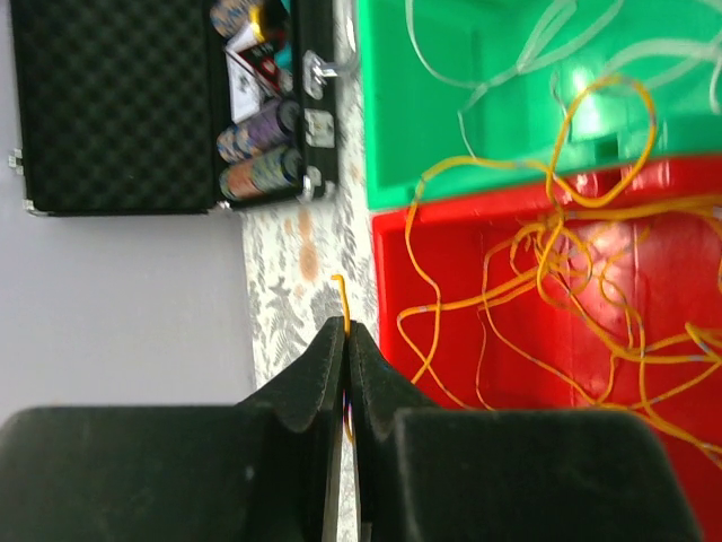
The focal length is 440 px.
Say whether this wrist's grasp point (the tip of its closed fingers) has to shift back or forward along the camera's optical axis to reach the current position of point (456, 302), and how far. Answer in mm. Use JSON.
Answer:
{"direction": "forward", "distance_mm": 98}

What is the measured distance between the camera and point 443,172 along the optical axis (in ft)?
0.623

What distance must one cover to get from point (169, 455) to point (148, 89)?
1.923 feet

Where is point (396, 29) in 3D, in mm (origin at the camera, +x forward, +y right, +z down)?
(226, 23, -126)

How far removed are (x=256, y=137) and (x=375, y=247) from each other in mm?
256

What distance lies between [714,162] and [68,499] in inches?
6.13

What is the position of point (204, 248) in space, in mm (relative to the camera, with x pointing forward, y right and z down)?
(594, -198, -35)

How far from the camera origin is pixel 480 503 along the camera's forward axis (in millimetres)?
29

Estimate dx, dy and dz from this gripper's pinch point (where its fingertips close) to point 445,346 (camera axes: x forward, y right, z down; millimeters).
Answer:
(97, 53, 21)

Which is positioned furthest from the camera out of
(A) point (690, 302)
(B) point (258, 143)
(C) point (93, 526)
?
(B) point (258, 143)

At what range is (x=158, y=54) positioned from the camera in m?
0.519

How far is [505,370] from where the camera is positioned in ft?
0.858

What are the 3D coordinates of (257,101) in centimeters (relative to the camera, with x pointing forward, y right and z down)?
(46.8, -10.0, -18.4)

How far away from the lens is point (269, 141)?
1.395ft

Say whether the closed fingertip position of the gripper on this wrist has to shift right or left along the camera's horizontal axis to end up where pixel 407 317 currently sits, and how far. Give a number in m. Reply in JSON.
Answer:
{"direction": "right", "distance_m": 0.031}

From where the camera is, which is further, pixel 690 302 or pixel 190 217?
pixel 190 217

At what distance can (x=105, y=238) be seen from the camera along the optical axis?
1.751ft

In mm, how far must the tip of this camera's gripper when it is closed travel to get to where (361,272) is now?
232

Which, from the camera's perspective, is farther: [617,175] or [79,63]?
[79,63]

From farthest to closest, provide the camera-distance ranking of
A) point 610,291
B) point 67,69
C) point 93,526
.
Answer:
1. point 67,69
2. point 610,291
3. point 93,526

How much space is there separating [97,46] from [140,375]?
15.23 inches

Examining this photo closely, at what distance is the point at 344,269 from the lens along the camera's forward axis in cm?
40.2

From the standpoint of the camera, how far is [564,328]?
0.755 feet

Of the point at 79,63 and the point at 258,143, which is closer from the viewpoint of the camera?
the point at 258,143

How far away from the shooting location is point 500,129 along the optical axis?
251mm

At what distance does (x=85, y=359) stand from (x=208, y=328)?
5.75 inches

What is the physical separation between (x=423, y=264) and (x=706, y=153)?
133 mm
